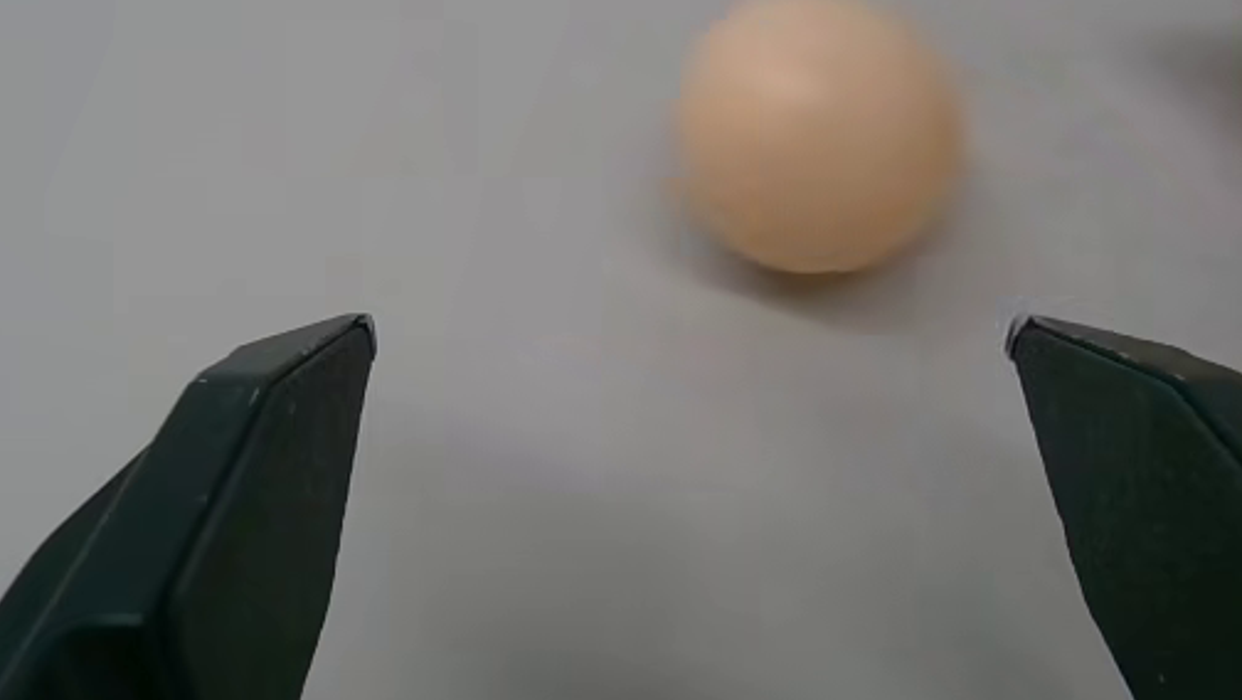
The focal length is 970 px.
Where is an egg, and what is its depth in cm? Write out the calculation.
Pixel: (816, 109)
Endpoints: (678, 140), (961, 122)
Size in the image = sqrt((961 - 678)^2 + (140 - 122)^2) = 284 px
Real size: about 4.0 cm
Depth = focal length * real size / size in the image = 970 * 4.0 / 284 = 13.7 cm
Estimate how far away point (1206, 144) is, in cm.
15.6
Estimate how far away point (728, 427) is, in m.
0.133
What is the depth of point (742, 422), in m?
0.133
